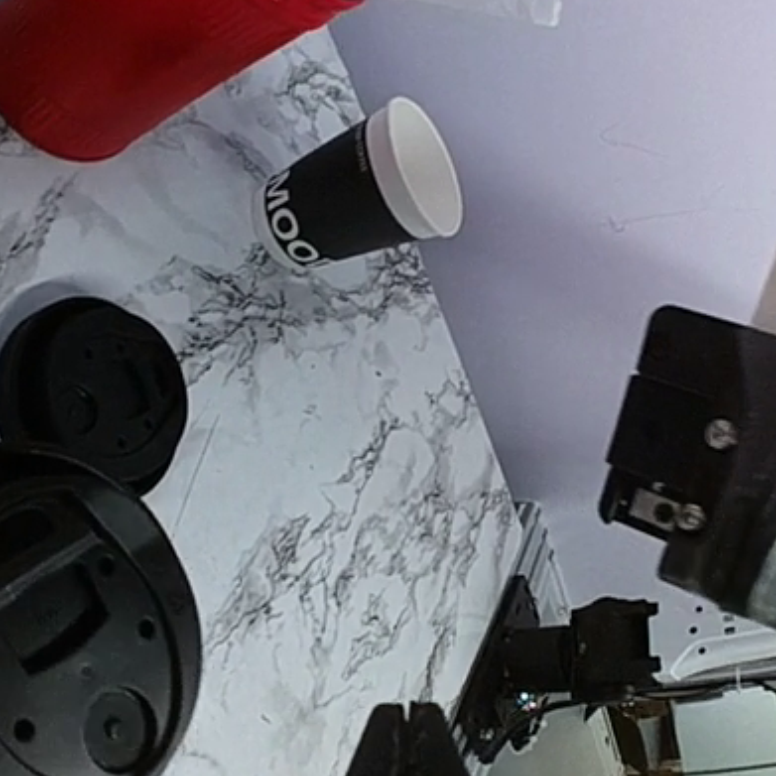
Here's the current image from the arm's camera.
After the wrist spins the camera 360 degrees about its viewing axis, where does the red cup appear, right or left?
(a) right
(b) left
b
Was the camera aimed too far right to have the red cup centred?
(a) no
(b) yes
b
Imagine arms parked at each side of the frame. Which arm, left or right, would need to stretch less to reach the black lid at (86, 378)?
(a) right
(b) left
b
